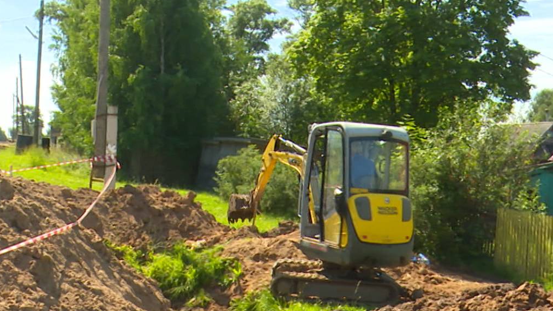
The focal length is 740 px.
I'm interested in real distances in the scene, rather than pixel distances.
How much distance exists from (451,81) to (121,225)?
1495 centimetres

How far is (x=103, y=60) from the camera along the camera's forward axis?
59.6 ft

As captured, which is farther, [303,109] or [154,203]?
[303,109]

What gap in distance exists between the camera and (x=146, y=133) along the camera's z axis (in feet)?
105

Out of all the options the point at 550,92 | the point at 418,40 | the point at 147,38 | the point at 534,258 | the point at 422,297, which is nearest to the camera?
the point at 422,297

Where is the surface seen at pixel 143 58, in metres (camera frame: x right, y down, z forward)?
(-5.81, -4.27, 32.79)

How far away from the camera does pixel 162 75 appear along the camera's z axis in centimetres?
3238

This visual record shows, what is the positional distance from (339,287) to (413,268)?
293cm

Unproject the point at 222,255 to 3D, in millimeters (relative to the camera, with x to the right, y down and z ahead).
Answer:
(-1001, 1874, 13831)

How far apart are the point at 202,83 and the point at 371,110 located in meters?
8.84

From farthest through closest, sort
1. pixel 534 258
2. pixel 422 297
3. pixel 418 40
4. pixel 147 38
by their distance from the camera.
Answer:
pixel 147 38
pixel 418 40
pixel 534 258
pixel 422 297

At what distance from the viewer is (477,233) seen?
681 inches

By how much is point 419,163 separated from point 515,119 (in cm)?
290

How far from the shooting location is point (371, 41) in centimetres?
2609

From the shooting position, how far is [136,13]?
32.3m

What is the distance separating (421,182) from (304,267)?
5.65 m

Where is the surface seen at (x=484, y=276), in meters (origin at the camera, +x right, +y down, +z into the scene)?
(4.54, 2.65, 16.13)

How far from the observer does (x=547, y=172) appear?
26996 mm

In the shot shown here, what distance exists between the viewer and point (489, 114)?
18.0m

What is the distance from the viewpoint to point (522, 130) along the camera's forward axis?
17.8 m

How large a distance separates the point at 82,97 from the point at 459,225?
21763 mm

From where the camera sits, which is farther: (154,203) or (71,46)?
(71,46)

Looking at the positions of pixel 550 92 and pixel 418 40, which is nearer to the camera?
pixel 418 40
